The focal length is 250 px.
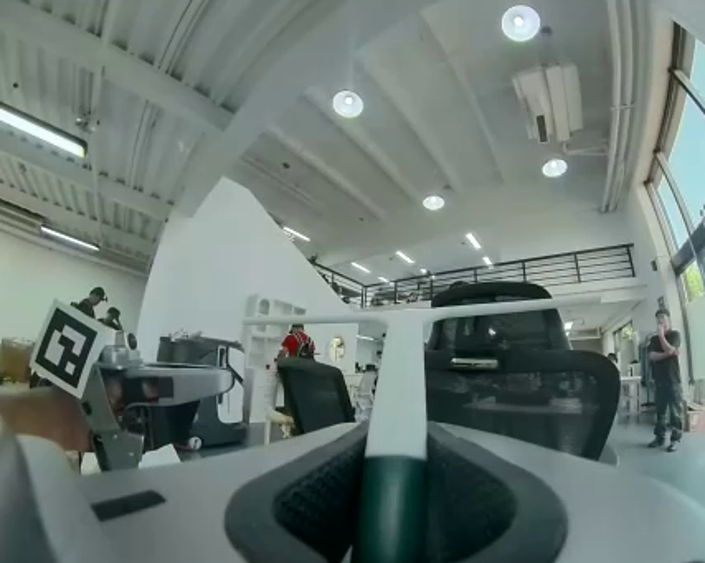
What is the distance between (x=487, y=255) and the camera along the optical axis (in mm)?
5275

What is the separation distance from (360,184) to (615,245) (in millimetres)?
5913

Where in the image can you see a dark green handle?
(383, 535)

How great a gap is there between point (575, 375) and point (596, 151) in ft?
17.718

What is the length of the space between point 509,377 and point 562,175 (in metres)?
5.972

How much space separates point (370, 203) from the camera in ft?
21.132

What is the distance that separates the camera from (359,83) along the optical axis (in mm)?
3703

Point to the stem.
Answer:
[398,369]

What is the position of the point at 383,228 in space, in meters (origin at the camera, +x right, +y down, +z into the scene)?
(0.845, -1.476, 6.843)

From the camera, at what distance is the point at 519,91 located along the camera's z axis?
278.9 centimetres

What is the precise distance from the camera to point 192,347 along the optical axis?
2.194 metres

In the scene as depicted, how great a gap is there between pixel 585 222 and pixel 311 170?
20.435ft

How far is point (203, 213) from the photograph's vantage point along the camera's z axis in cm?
312.9

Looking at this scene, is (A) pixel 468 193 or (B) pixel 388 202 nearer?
(A) pixel 468 193

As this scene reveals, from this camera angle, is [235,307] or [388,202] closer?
[235,307]

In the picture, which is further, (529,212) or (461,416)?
(529,212)

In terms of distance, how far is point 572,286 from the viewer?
12.574 ft

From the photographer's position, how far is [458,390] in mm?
470

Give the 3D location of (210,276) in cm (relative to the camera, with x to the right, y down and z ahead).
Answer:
(-187.1, -8.2, 318.3)
